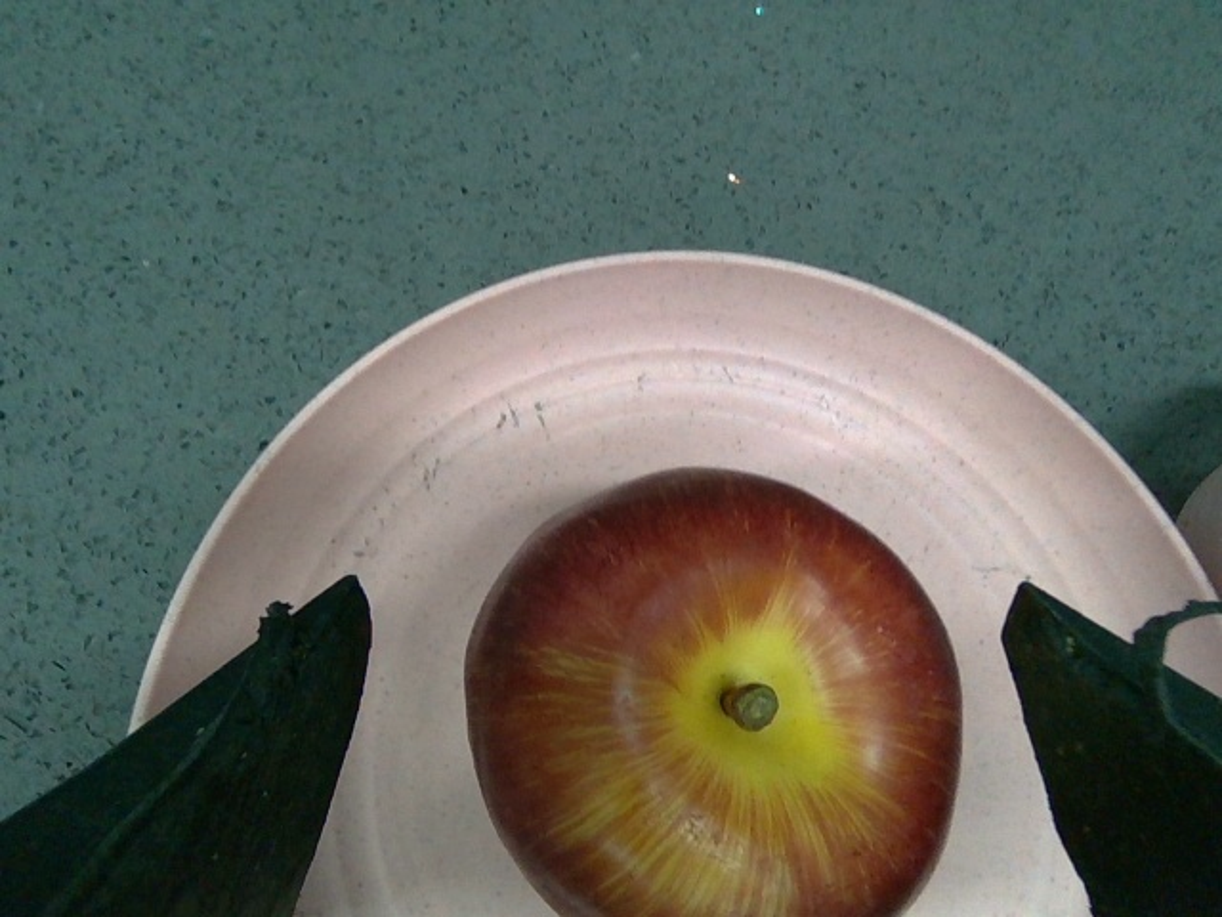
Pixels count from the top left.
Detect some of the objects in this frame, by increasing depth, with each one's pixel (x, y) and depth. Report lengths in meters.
1. red apple: [695, 692]; 0.099 m
2. pink plate: [422, 467]; 0.175 m

